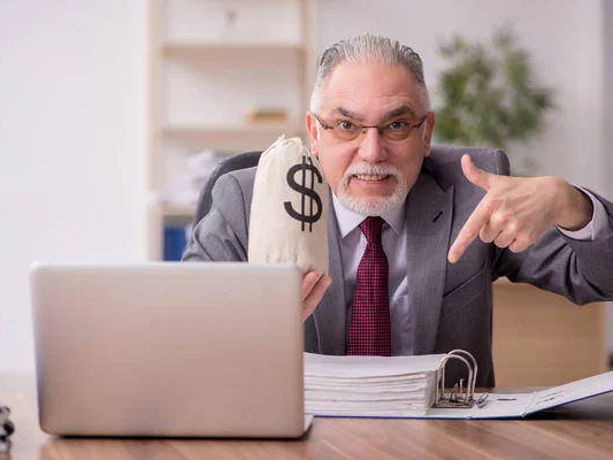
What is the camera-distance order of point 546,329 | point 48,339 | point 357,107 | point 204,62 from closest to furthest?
point 48,339, point 357,107, point 546,329, point 204,62

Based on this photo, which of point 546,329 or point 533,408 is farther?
point 546,329

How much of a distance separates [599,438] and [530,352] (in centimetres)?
223

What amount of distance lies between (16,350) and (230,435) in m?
3.78

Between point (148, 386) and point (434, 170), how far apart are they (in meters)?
1.10

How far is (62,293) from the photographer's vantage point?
3.66ft

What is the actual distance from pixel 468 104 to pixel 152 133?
5.23 feet

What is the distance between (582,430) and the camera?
3.97ft

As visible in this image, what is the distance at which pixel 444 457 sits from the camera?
3.48 feet

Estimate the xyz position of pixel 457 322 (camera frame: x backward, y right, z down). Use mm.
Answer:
(-1910, 325, 200)

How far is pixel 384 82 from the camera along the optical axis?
1.90m

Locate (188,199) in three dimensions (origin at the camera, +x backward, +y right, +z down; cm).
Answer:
(-425, -57, -15)

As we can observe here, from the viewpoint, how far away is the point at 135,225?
4664 mm

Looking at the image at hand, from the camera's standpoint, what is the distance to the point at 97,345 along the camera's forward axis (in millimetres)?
1121

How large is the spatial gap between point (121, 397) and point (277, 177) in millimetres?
370

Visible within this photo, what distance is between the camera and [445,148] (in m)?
2.10

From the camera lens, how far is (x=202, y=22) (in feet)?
15.0

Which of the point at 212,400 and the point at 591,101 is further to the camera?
the point at 591,101

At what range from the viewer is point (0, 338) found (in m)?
4.60

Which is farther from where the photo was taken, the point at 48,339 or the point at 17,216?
the point at 17,216

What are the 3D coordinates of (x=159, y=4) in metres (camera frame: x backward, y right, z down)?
(-4.36, -0.72, -1.11)

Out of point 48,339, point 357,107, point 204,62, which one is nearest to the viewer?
point 48,339

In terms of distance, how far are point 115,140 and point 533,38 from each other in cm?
232
